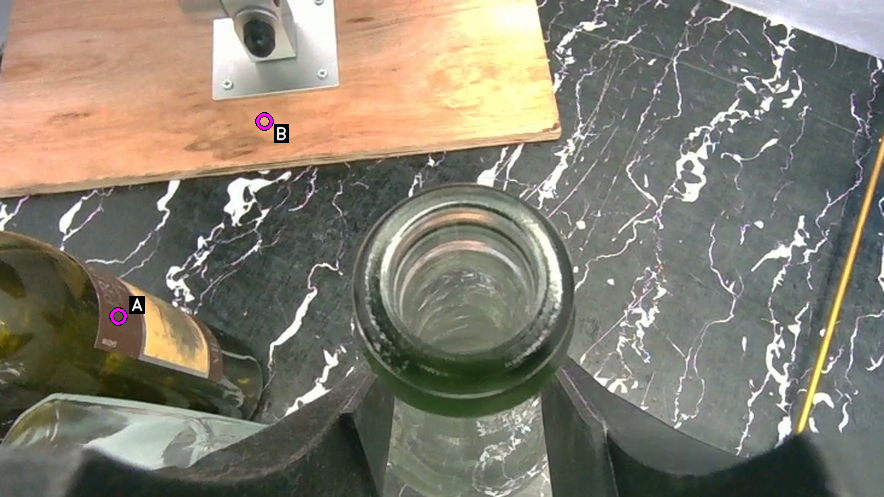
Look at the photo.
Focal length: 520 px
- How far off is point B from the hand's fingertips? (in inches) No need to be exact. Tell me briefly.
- Point B sits 13 inches from the gripper's fingertips.
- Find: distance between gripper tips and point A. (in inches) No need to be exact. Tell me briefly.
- Distance from the claw tips to point A is estimated at 6 inches.
